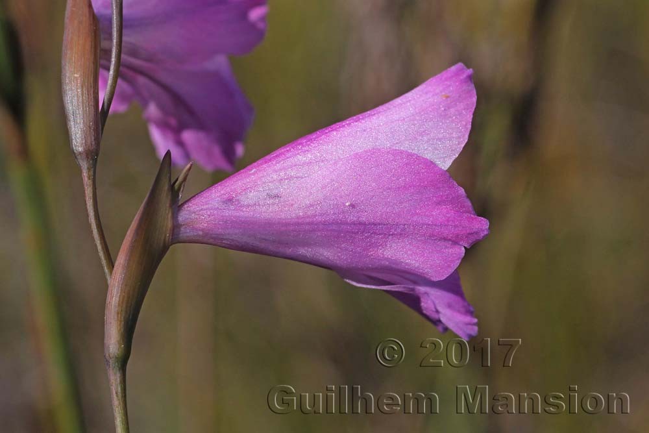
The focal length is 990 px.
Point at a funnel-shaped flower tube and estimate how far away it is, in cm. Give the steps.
Location: (361, 202)
Edge pixels: (174, 222), (463, 191)
Size in pixels = √((463 − 174)² + (222 − 191)²) = 291 px
Physical size ≈ 3.2 cm
Depth = focal length × physical size ÷ size in pixels = 990 × 3.2 ÷ 291 = 10.9 cm
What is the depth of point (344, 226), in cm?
10.8
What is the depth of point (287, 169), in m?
0.110
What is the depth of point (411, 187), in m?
0.106
